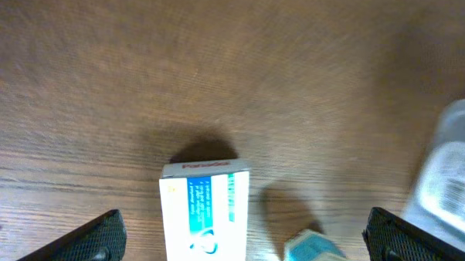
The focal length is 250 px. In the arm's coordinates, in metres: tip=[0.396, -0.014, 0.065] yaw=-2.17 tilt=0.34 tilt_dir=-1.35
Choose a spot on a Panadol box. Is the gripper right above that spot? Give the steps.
Panadol box: at (203, 186)
Going straight down, the gripper lands at: (225, 171)
Offset right in the picture: about -0.013 m
Offset up in the picture: about -0.008 m
Picture right, in the arm's axes = (cos(yaw), sin(yaw)) = (cos(-2.17), sin(-2.17)) = (-0.564, -0.826)
Picture up, in the arm's axes = (-sin(yaw), cos(yaw)) = (0.826, -0.564)
Move = offset right * picture right + offset up * picture up = -0.013 * (-0.564, -0.826) + (-0.008) * (0.826, -0.564) = (0.001, 0.015) m
Goal = tip + move = (0.396, -0.014) + (0.001, 0.015) = (0.397, 0.001) m
Length of the move = sqrt(0.001^2 + 0.015^2) = 0.015 m
Lined up (within 0.02 m)? 0.015 < 0.02, so yes
